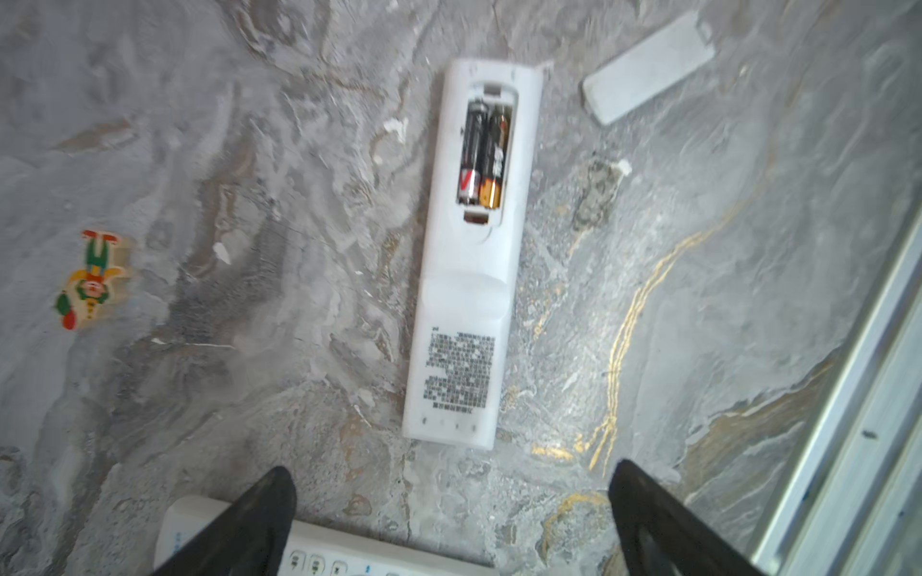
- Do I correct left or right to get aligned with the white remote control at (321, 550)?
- left
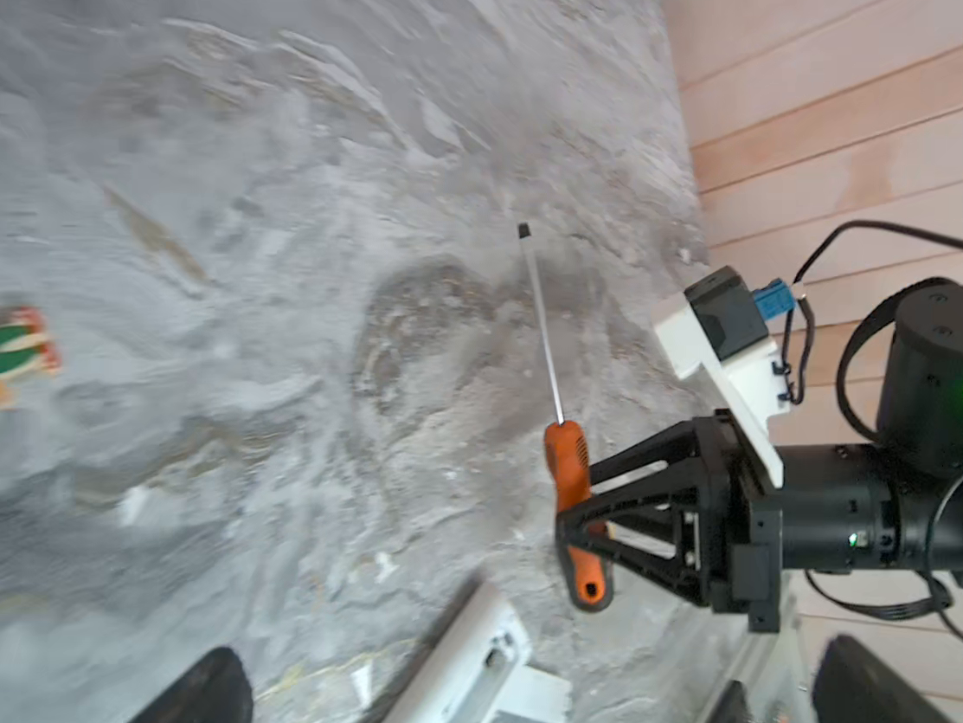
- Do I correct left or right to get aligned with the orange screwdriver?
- right
